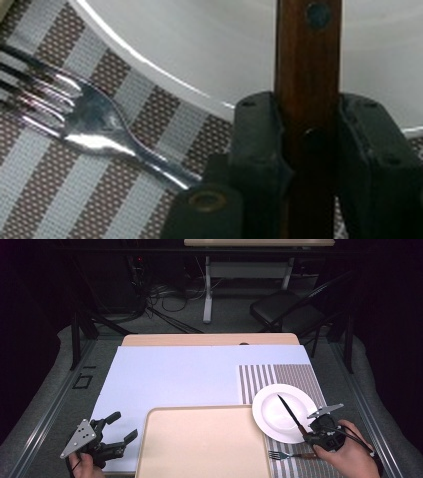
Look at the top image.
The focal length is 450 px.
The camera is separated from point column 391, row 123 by 8.0 centimetres.
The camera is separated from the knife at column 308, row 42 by 8.2 centimetres.
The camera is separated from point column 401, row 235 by 7.0 centimetres.
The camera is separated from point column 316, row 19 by 8.1 centimetres.
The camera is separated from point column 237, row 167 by 7.2 centimetres.
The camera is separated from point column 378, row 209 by 6.9 centimetres.
